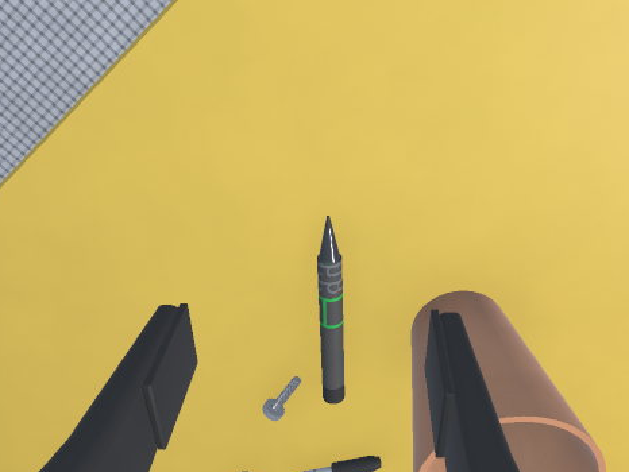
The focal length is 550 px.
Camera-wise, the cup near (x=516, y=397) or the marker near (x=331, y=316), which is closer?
cup

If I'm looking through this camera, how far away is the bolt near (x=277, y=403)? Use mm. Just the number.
356

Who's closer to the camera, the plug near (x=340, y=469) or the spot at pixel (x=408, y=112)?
spot at pixel (x=408, y=112)

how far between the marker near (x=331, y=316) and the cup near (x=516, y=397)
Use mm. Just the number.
120

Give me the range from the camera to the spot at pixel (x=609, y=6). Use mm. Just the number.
251

